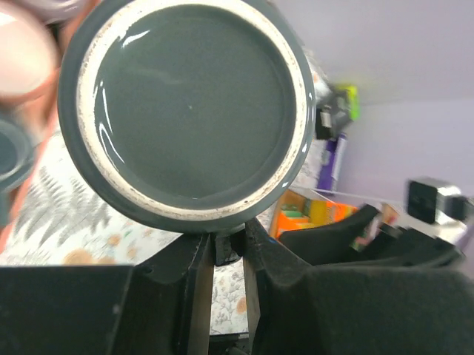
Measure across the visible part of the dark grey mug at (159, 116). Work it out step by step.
Actual span ~ 7.6 cm
Endpoints: (59, 116), (314, 116)
Span in the image = 314 - 59 = 255 px
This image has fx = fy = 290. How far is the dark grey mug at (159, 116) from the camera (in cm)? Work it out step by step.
Depth = focal length * actual span / span in the image = 290 * 7.6 / 255 = 8.6 cm
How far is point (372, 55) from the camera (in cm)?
71.8
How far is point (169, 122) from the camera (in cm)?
8.5
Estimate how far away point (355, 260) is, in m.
0.310
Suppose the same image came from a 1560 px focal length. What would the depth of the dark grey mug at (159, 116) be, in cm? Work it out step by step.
Depth = focal length * actual span / span in the image = 1560 * 7.6 / 255 = 46.5 cm
